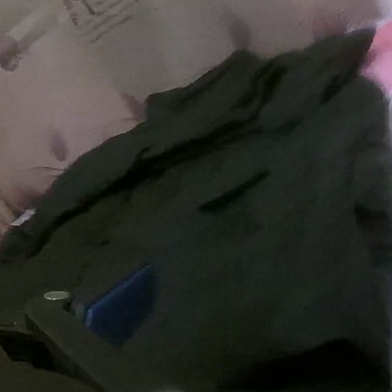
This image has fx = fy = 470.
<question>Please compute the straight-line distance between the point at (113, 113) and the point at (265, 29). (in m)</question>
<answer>0.366 metres</answer>
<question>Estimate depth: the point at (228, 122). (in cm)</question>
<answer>44.8 centimetres</answer>
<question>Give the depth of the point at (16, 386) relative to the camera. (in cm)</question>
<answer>6.3 centimetres</answer>
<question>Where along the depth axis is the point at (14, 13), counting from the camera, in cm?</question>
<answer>89.5 centimetres</answer>
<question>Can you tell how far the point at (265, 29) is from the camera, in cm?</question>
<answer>73.2 centimetres</answer>
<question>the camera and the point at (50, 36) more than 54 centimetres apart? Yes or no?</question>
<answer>yes</answer>
